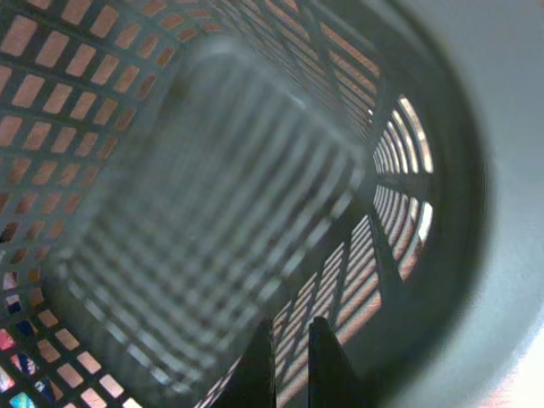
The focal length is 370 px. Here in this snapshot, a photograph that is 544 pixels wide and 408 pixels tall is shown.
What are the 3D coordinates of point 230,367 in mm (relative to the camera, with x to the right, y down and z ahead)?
(-42, 169, 382)

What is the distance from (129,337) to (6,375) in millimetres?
107

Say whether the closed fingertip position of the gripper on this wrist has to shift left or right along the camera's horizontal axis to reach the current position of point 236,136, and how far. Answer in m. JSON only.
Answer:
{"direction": "left", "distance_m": 0.040}

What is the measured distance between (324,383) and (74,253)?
1.416 feet

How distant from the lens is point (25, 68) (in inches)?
10.48

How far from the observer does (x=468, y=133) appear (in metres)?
0.072

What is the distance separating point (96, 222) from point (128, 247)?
47 mm

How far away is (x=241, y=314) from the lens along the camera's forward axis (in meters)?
0.372

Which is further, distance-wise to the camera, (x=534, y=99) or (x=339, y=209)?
(x=339, y=209)

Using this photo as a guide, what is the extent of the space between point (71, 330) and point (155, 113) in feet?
0.845

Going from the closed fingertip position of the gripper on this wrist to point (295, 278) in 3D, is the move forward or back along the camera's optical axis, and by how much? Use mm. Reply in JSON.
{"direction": "forward", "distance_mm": 256}

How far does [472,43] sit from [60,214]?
1.370 ft

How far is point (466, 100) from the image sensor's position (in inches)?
2.76

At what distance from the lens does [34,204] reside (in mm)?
360

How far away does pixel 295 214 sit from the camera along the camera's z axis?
347mm

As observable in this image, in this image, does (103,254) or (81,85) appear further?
(103,254)

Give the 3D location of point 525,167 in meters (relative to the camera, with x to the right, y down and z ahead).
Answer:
(0.049, -0.007, 0.067)

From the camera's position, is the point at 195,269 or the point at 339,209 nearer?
the point at 339,209

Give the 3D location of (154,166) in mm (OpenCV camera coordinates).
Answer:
(-119, -39, 387)

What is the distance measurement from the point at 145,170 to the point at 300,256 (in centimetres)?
18.4

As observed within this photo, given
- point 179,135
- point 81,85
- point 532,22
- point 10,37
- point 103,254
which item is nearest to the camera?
point 532,22

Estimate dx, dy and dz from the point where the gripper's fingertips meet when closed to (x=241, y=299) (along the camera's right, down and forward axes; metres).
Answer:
(-0.036, 0.061, 0.276)

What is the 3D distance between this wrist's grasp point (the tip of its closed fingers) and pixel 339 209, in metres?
0.249

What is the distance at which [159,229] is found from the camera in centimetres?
39.2

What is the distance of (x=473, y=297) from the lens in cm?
7.2

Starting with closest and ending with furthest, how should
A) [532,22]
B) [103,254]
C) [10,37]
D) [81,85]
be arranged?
[532,22]
[10,37]
[81,85]
[103,254]

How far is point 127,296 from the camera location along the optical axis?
1.349 ft
